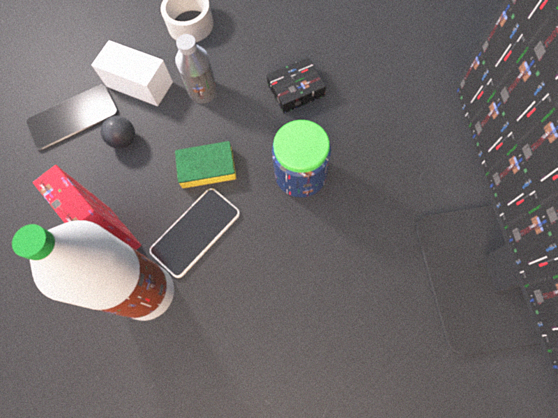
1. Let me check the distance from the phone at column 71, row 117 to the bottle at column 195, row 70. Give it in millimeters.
264mm
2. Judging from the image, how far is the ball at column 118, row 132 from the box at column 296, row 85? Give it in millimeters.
319mm
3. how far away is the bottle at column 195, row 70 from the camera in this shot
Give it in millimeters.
694mm
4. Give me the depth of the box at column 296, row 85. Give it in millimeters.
750mm
